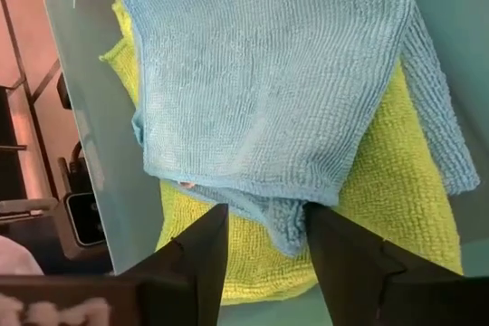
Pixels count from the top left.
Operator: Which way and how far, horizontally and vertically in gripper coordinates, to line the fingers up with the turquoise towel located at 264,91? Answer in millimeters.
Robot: Right 1 mm, up 41 mm.
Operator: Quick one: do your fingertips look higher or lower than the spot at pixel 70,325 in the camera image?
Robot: Higher.
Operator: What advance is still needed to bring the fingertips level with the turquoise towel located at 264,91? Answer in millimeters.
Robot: 37 mm.
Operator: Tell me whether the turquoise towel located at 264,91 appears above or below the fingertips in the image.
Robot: Above.
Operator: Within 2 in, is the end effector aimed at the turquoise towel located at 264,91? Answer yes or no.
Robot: Yes.
